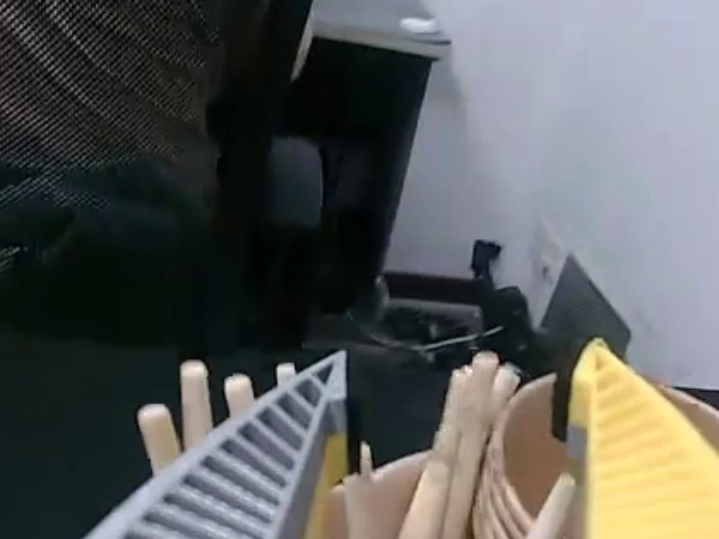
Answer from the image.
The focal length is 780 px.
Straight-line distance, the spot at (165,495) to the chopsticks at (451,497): 0.110 metres.
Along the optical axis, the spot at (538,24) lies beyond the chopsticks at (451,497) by 1.147 metres.
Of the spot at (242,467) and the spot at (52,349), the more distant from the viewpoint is the spot at (52,349).
